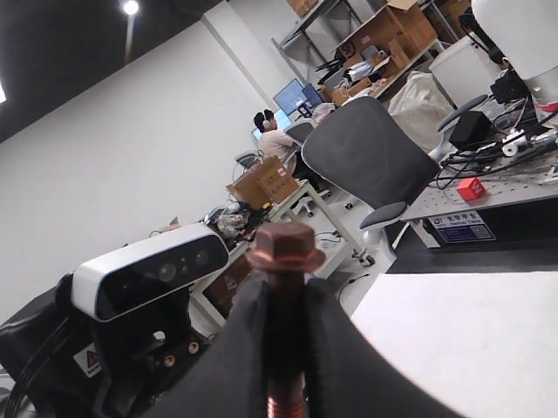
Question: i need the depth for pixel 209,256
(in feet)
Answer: 0.8 feet from the camera.

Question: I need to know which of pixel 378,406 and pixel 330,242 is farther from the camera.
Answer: Farther: pixel 330,242

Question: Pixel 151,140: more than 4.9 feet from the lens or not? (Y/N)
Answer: Y.

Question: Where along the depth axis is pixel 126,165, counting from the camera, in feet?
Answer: Looks like 10.8 feet.

